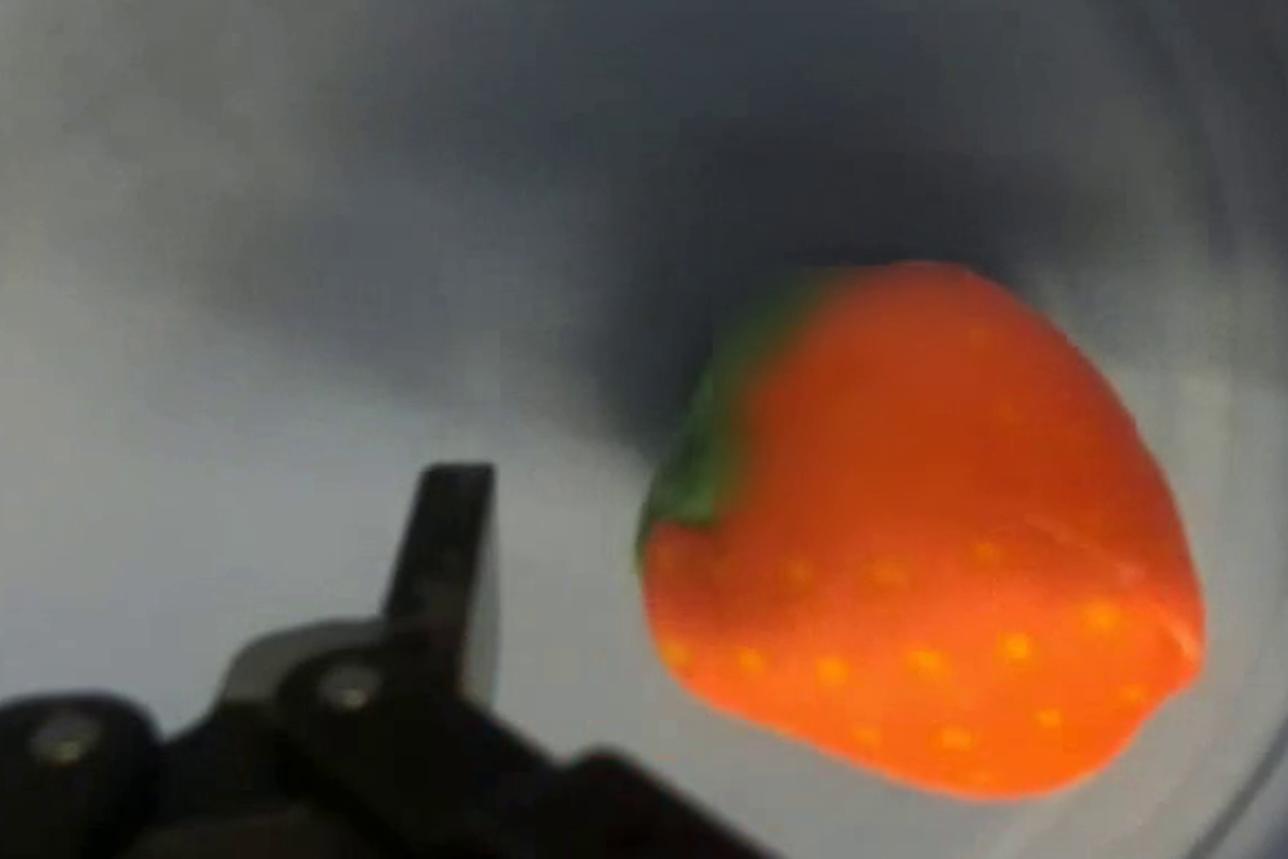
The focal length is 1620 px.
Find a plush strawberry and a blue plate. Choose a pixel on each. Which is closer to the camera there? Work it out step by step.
Plush strawberry: pixel (928, 534), depth ≈ 14.6 cm
Blue plate: pixel (76, 158), depth ≈ 18.1 cm
Comparison: 14.6 < 18.1
Answer: plush strawberry
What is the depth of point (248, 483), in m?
0.197
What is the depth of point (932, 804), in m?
0.218
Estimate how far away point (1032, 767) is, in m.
0.153
